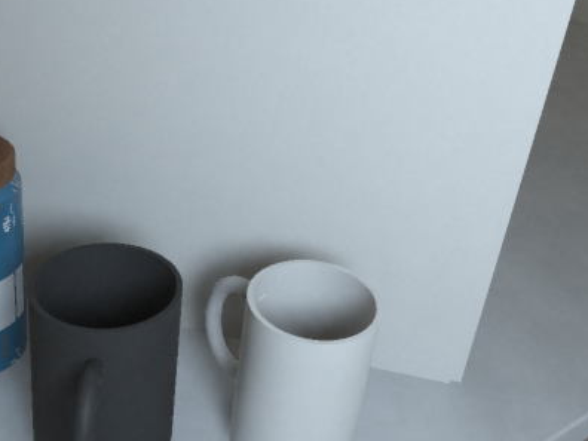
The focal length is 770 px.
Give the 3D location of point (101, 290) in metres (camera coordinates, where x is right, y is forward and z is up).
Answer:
(-0.109, 0.446, -0.039)

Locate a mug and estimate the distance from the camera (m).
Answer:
[107,357], 0.378 m

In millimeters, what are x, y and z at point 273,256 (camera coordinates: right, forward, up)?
(-13, 503, -23)

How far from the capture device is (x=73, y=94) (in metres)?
0.470

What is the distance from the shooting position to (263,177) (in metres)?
0.476

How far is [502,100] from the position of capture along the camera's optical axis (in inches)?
16.72

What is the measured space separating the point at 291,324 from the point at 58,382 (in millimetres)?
140

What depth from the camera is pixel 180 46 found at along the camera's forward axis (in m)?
0.443

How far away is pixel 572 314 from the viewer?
618 millimetres

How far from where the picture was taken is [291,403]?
407 mm

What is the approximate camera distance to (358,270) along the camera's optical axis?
19.59 inches

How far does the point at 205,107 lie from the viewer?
1.506 ft
